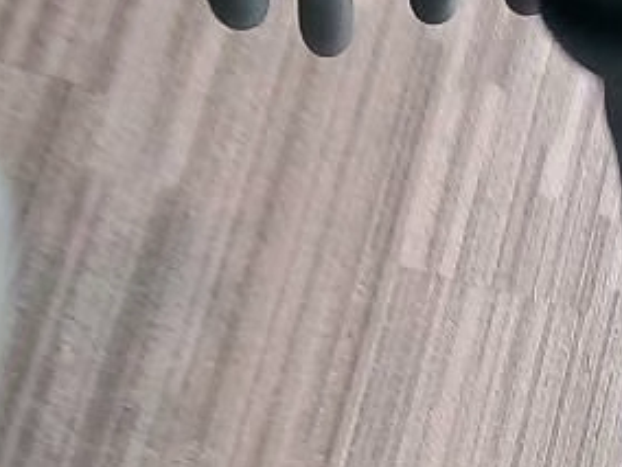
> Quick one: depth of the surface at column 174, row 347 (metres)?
About 0.594m.
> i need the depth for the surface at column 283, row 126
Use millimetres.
About 616mm.
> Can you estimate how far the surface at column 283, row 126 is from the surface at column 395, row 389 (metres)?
About 0.304m.
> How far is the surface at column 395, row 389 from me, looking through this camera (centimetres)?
About 71.2cm.
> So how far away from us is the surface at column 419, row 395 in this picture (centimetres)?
About 72.9cm.
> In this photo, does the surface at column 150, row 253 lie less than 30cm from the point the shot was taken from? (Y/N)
N.
